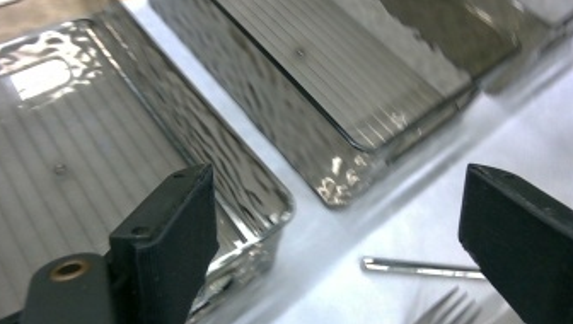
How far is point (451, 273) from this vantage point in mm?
228

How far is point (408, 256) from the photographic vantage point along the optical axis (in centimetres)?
23.1

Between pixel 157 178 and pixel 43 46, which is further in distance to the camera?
pixel 43 46

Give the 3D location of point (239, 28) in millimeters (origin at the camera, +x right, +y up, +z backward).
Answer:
(-27, 78, -215)

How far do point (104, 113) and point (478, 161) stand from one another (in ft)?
0.907

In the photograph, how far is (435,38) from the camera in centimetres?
28.2

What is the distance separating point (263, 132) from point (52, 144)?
0.454 ft

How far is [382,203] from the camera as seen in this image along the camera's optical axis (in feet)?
0.817

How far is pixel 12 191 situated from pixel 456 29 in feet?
1.029

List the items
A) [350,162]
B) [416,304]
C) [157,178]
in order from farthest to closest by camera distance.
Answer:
1. [157,178]
2. [416,304]
3. [350,162]

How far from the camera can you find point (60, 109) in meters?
0.263

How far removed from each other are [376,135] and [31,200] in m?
0.229

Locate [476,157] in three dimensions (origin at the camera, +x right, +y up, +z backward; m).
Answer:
(0.147, 0.003, -0.276)

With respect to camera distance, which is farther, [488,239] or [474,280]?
[474,280]

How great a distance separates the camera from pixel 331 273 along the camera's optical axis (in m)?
0.222

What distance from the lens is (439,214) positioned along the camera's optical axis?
9.80 inches

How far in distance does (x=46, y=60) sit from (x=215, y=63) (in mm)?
128

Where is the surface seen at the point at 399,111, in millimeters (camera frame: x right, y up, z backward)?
(91, 40, -290)

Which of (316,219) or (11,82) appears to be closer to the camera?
(316,219)

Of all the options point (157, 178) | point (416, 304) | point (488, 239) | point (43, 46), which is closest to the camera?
point (488, 239)

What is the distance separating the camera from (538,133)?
11.64 inches

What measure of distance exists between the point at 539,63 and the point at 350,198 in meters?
0.251

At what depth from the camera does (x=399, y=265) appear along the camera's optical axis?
0.228 m
